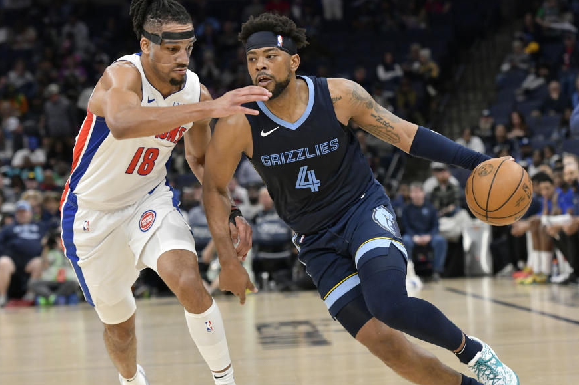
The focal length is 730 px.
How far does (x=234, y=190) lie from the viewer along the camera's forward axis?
12846 millimetres

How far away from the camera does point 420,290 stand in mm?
10560

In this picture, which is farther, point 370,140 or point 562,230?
point 370,140

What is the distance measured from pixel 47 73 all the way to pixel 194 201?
682cm

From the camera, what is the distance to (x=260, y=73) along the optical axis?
378 cm

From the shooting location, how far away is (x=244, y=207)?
12412 millimetres

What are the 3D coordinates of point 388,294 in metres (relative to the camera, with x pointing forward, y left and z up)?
(3.45, -0.46, -0.48)

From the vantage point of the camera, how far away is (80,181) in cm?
424

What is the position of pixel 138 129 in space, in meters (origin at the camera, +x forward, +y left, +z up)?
(3.50, 0.72, 0.30)

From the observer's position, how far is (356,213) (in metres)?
3.85

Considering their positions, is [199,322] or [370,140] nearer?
[199,322]

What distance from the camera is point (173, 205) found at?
4.24 m

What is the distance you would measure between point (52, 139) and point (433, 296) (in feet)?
28.8

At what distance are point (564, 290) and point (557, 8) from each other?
992 centimetres

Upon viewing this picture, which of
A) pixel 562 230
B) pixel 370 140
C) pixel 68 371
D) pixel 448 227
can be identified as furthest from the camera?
pixel 370 140

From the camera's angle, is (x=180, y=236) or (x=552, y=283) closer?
(x=180, y=236)

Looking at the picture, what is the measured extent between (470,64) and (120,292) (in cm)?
1614

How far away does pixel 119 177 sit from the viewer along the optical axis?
4106 millimetres

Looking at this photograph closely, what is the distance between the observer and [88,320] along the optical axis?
363 inches

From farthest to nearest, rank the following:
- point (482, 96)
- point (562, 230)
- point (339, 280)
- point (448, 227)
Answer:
1. point (482, 96)
2. point (448, 227)
3. point (562, 230)
4. point (339, 280)

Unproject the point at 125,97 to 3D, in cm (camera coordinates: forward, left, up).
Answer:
(372, 83, 48)

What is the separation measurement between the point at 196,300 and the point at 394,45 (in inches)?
597

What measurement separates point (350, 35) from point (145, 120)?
15.6 m
